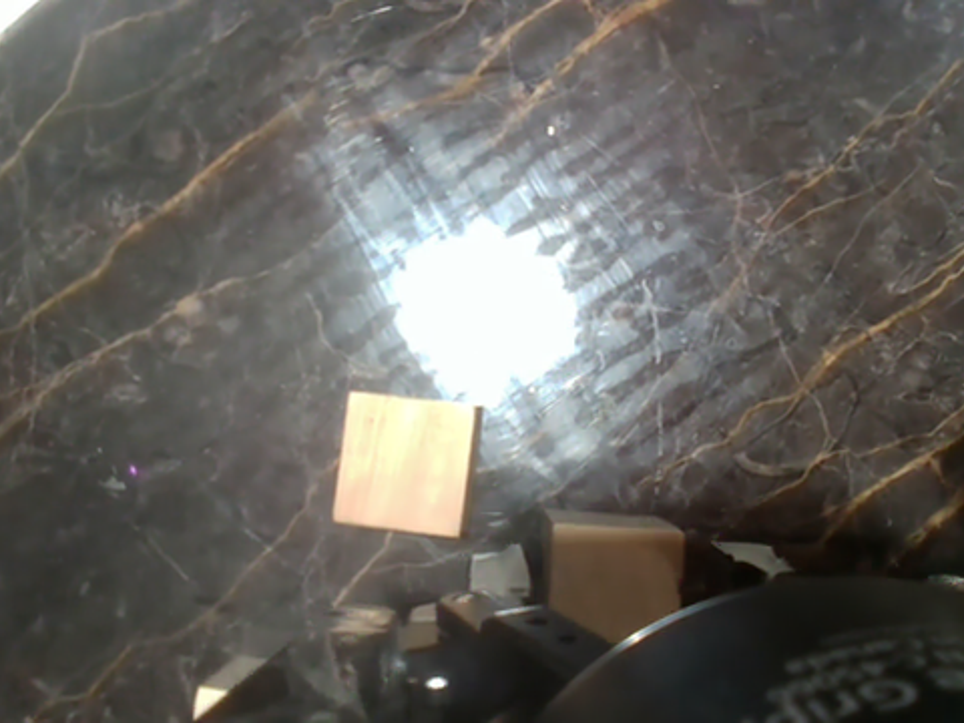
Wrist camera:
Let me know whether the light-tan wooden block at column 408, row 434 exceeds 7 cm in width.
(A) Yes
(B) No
(B) No
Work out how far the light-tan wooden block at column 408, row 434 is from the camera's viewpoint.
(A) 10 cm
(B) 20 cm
(B) 20 cm
